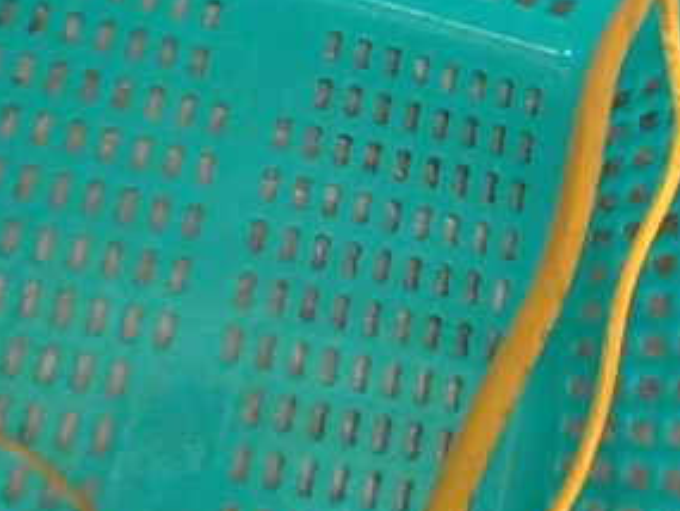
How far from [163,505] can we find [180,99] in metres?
0.110

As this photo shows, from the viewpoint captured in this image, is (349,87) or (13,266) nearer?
(13,266)

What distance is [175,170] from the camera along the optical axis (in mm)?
263

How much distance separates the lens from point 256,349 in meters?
0.255

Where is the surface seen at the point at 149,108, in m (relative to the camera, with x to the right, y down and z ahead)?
(-0.053, -0.041, 0.265)

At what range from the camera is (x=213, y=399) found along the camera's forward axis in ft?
0.824

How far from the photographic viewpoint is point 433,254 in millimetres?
268

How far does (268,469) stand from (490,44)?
0.140 m

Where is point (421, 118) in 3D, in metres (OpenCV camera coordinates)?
(0.024, -0.040, 0.275)

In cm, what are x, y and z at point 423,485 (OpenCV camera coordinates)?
(2.3, 6.3, 25.6)

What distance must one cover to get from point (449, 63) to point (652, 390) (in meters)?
0.114

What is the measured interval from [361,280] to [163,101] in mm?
74

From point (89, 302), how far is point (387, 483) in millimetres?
93

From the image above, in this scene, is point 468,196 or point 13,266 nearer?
point 13,266

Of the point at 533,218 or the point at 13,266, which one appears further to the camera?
the point at 533,218

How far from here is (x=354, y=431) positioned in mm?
257

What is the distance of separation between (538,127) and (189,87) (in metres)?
0.103

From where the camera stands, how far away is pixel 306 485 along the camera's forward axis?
0.832 ft

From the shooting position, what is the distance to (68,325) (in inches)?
9.78

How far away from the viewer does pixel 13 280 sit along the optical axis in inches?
9.76

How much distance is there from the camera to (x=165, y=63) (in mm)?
268
